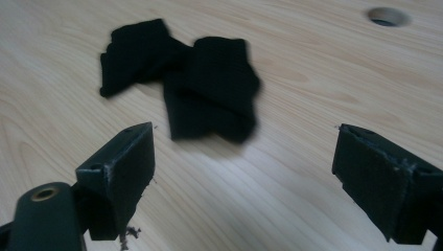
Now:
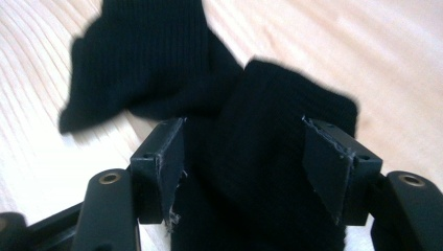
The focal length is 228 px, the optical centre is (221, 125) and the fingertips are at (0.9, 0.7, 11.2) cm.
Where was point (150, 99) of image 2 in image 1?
[146, 70]
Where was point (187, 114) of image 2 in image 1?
[165, 70]
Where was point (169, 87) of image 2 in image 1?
[154, 61]
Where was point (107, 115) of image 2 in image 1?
[125, 84]
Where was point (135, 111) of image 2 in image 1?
[140, 80]
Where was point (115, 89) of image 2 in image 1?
[127, 71]
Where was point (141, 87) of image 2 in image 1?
[140, 66]
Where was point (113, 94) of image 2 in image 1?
[126, 74]
